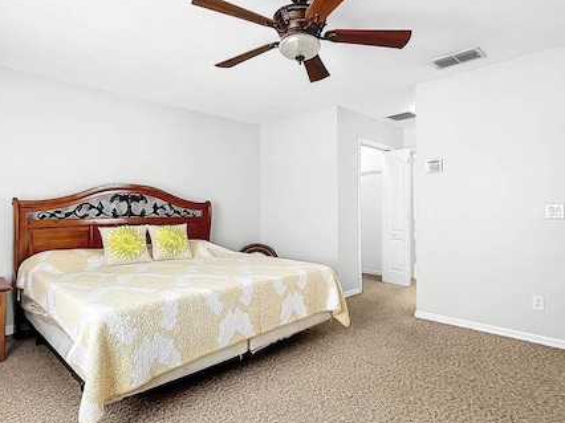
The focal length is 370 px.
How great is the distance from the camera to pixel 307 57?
7.29ft

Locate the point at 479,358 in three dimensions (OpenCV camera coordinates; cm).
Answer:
(151, 113, 284)

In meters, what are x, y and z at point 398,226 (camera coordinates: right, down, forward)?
(1.78, 0.22, 5.68)

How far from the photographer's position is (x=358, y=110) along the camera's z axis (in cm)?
488

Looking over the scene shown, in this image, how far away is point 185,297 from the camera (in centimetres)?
231

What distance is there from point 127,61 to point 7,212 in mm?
1777

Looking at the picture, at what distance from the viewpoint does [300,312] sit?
3011 mm

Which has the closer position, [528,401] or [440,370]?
[528,401]

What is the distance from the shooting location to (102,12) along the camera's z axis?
8.13 ft

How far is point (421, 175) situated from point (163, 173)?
116 inches

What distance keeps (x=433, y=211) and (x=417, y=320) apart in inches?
44.3

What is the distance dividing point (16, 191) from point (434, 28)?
385 centimetres

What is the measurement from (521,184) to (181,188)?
367cm

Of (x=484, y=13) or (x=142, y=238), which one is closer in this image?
(x=484, y=13)

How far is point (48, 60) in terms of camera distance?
3262 mm

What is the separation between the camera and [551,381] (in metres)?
2.46

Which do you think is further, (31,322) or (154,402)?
(31,322)

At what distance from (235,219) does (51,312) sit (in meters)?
2.93

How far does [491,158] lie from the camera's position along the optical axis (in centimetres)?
335

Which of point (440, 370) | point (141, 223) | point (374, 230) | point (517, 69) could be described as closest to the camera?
point (440, 370)

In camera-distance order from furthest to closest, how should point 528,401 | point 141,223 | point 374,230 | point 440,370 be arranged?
point 374,230 > point 141,223 > point 440,370 > point 528,401

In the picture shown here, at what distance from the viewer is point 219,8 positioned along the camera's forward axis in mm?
1891

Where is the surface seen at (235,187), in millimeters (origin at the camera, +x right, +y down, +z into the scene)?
(-657, -338, 5264)
